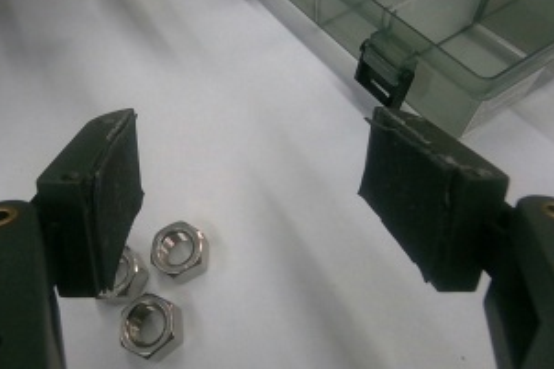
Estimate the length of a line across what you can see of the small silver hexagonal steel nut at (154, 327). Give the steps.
Physical size ≈ 2.2 cm
Opposite edges: (122, 325), (183, 330)
Apparent size = sqrt((183 - 122)^2 + (330 - 325)^2) = 61 px
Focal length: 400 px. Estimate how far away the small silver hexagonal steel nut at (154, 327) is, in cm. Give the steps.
Distance from the camera = focal length * physical size / apparent size = 400 * 2.2 / 61 = 14.4 cm
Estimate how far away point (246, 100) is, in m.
0.206
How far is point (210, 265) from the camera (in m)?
0.163
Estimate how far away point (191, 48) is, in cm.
23.3
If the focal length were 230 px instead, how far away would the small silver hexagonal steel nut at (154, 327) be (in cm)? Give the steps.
Distance from the camera = focal length * physical size / apparent size = 230 * 2.2 / 61 = 8.3 cm
